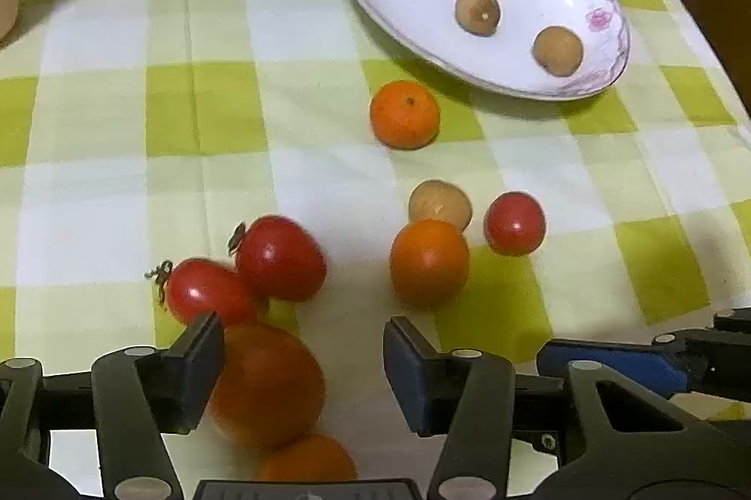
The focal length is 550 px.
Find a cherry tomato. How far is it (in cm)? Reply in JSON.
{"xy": [513, 222], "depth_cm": 23.0}
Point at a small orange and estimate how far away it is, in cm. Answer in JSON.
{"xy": [310, 459], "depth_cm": 16.2}
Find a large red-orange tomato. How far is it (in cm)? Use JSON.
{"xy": [265, 386], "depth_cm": 16.2}
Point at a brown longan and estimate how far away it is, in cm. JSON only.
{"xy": [440, 204], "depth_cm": 22.7}
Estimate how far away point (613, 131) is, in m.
0.292
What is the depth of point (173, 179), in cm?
23.7
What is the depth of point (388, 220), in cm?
24.3
